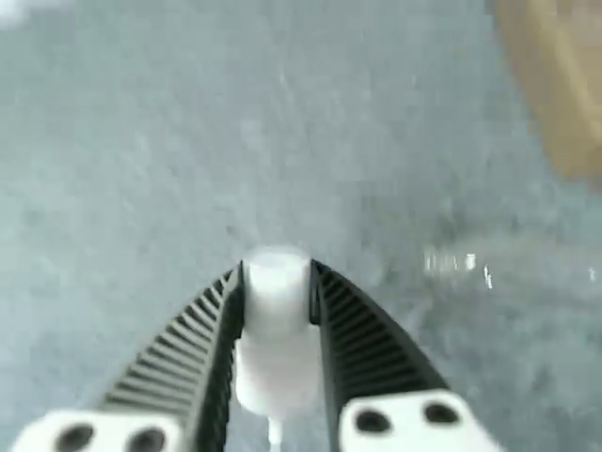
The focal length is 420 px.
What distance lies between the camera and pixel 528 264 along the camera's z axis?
0.239 metres

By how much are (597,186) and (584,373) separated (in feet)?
0.338

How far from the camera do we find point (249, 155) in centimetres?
28.6

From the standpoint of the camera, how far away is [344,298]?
11.4cm

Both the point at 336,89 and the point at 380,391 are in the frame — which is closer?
the point at 380,391

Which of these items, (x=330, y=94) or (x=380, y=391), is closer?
(x=380, y=391)

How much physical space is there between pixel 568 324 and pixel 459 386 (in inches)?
2.66

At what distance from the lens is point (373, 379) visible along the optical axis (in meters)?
0.086

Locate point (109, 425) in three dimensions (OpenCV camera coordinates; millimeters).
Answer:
(-32, 33, 72)

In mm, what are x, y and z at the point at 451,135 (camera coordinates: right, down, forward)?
(93, -57, 260)

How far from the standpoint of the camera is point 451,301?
9.51 inches

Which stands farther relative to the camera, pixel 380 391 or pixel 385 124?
pixel 385 124

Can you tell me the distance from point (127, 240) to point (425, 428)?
10.26 inches

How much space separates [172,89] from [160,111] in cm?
1.8

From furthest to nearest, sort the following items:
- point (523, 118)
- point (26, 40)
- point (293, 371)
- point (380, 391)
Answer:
point (26, 40) → point (523, 118) → point (293, 371) → point (380, 391)

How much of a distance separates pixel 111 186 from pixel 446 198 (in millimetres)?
227

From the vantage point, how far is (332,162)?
0.897 ft

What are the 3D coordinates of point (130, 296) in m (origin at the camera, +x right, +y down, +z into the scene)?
(-0.112, 0.044, 0.281)

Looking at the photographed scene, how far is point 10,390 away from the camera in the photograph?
0.283m

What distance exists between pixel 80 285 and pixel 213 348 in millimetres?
235

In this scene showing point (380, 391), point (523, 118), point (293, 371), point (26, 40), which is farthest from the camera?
point (26, 40)

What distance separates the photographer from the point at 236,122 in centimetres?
29.4

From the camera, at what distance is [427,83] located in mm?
270
